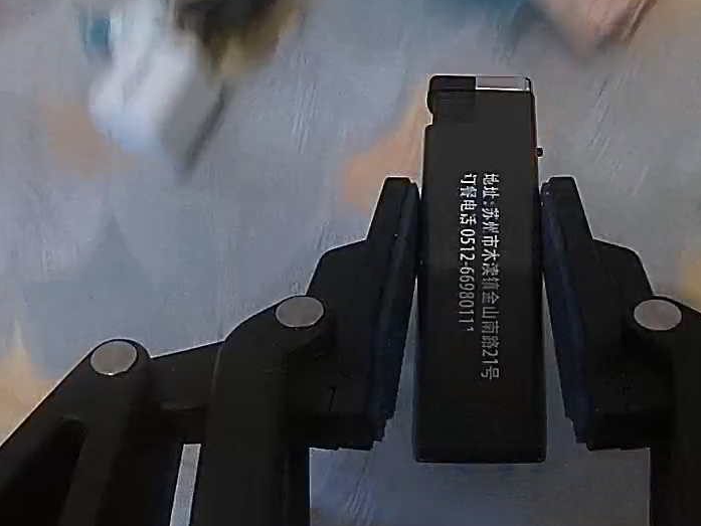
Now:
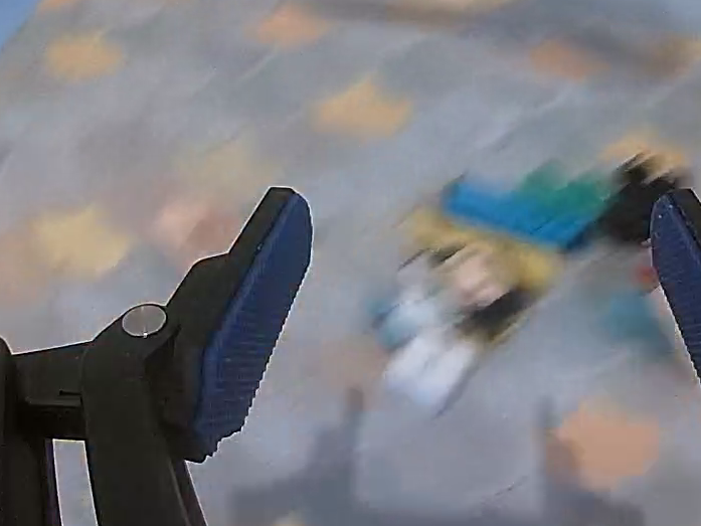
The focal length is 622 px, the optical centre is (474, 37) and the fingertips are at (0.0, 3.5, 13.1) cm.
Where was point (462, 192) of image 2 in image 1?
out of view
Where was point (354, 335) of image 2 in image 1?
[79, 79]
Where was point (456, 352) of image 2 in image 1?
[168, 53]
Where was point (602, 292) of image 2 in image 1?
out of view
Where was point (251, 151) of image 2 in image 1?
out of view
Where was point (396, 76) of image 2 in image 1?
out of view
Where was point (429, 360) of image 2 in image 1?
[139, 73]
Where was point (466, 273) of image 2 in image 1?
out of view
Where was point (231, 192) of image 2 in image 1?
out of view
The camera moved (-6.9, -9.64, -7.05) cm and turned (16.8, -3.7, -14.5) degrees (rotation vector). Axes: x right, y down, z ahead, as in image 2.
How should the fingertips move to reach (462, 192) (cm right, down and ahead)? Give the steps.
Same point in image 1: out of view, so can't triangulate
Depth: about 31.8 cm
Right of the camera: about -0.7 cm
Down from the camera: about 8.1 cm
Offset = (right, down, depth) - fingertips = (-0.7, 8.1, 31.8) - (0.0, 3.5, 13.1) = (-0.7, 4.6, 18.7) cm
Between the fingers? no
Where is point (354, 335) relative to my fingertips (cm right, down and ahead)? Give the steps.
Same point in image 1: (79, 79)
Lens distortion: too large to triangulate
Depth: about 24.7 cm
Right of the camera: about -5.3 cm
Down from the camera: about 13.1 cm
Offset = (right, down, depth) - fingertips = (-5.3, 13.1, 24.7) - (0.0, 3.5, 13.1) = (-5.3, 9.6, 11.6) cm
Between the fingers? no
